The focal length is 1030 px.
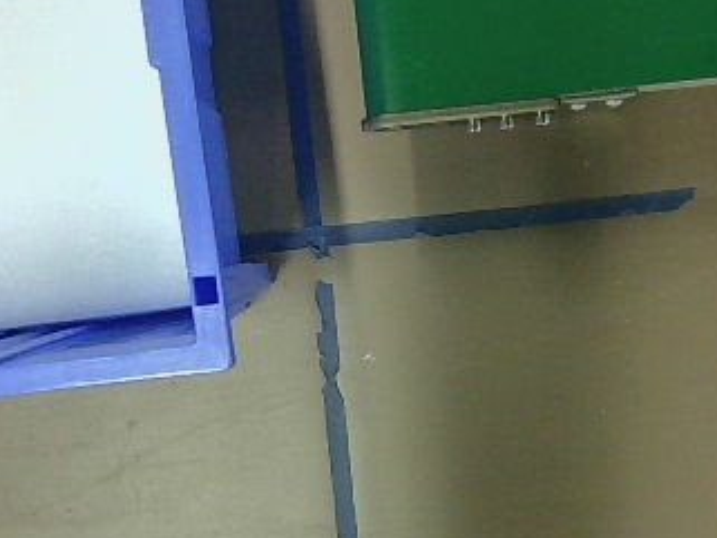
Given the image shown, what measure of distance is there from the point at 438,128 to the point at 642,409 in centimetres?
17.2

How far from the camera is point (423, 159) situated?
1.662 feet

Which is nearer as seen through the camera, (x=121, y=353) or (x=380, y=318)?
(x=121, y=353)

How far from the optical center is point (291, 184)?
20.10 inches

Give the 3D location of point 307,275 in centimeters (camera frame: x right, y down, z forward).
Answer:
(-2.5, 0.3, 51.2)

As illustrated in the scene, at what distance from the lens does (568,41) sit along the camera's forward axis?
43.2 centimetres

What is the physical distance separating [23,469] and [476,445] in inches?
9.08

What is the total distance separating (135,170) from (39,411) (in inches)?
5.33

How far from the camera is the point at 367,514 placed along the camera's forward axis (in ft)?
1.70

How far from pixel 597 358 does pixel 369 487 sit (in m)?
0.13

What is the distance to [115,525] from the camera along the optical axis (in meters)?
0.52

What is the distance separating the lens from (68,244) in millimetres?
492

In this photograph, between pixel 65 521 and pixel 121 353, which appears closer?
pixel 121 353

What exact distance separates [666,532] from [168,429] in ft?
0.84

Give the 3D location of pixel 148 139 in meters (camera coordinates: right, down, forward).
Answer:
(-0.097, -0.060, 0.487)

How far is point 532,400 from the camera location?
510mm

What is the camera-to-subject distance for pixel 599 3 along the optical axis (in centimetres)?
43.0

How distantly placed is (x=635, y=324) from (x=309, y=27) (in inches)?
8.45

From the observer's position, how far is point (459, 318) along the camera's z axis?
510 mm

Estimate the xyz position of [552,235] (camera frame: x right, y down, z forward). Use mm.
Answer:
(95, -16, 506)

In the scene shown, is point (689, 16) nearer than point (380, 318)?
Yes
